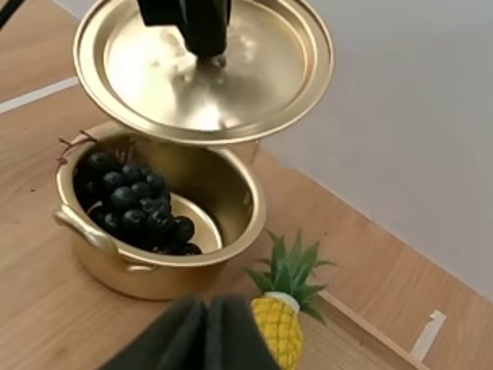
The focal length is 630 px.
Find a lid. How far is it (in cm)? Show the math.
Position in the image: (244, 94)
Endpoints: (78, 74), (331, 48)
Apparent size = sqrt((331 - 78)^2 + (74 - 48)^2) = 254 px
Real size ≈ 17.1 cm
Distance = focal length * real size / apparent size = 630 * 17.1 / 254 = 42.4 cm
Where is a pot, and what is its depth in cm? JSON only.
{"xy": [216, 190], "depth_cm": 57.2}
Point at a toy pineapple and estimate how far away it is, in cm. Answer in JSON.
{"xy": [287, 296], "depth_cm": 46.5}
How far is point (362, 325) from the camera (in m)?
0.51
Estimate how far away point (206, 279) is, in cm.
49.8
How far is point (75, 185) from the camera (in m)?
0.49
